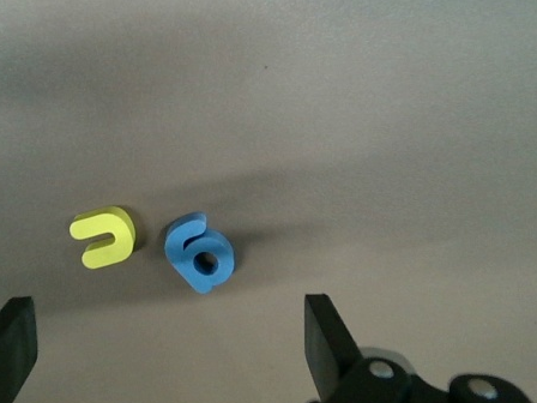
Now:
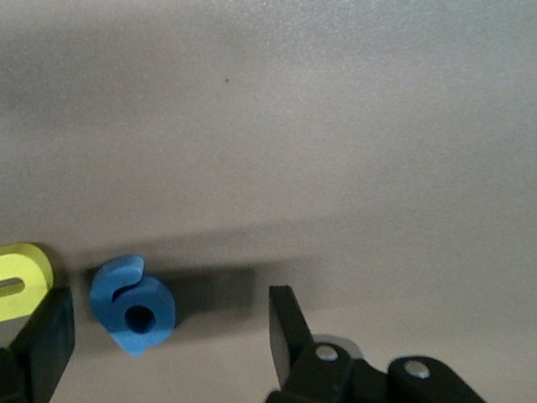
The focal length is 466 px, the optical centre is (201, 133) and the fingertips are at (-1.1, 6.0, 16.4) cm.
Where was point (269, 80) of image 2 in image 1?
[300, 65]
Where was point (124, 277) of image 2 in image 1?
[191, 229]
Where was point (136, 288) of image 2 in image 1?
[201, 238]
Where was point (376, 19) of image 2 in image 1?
[386, 9]
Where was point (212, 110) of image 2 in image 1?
[255, 92]
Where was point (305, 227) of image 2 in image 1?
[336, 183]
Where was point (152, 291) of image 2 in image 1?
[215, 241]
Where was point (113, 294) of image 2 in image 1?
[183, 243]
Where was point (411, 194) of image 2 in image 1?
[426, 152]
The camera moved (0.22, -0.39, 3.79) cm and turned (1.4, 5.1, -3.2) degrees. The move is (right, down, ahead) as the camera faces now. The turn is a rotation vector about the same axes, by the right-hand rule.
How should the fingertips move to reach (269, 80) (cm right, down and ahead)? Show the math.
Same point in image 1: (300, 65)
Lens distortion: small
Corrected for the turn = (300, 65) rotated by (-1.4, -5.1, 3.2) degrees = (260, 82)
Shift in x = 260 - 269 = -9 px, too small to triangulate
Depth by eye ≈ 14.7 cm
Right of the camera = (x - centre x) × depth / focal length = (269 - 201) × 14.7 / 466 = 2.1 cm
Down from the camera = (y - centre y) × depth / focal length = (80 - 133) × 14.7 / 466 = -1.7 cm
Offset = (right, down, depth) - fingertips = (2.1, -1.7, 14.7) - (-1.1, 6.0, 16.4) = (3.2, -7.7, -1.7) cm
If I closed now, would that point be between the fingertips? no
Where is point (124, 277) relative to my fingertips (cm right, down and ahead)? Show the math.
Same point in image 1: (191, 229)
Lens distortion: small
Corrected for the turn = (191, 229) rotated by (-1.4, -5.1, 3.2) degrees = (143, 240)
Shift in y = 240 - 277 = -37 px
Pixels from centre = 240 - 133 = 107 px
Depth = (focal length × move down - pixels from centre × move ahead) / shift = (466 × (-0.39) - 107 × 3.79) / (-37) = (-181.74 - 405.53) / (-37) = -587.27 / (-37) = 15.9 cm
Right of the camera = (x - centre x) × depth / focal length = (124 - 201) × 15.9 / 466 = -2.6 cm
Down from the camera = (y - centre y) × depth / focal length = (277 - 133) × 15.9 / 466 = 4.9 cm
Offset = (right, down, depth) - fingertips = (-2.6, 4.9, 15.9) - (-1.1, 6.0, 16.4) = (-1.5, -1.1, -0.5) cm
If I closed now, would that point be between the fingertips? maybe
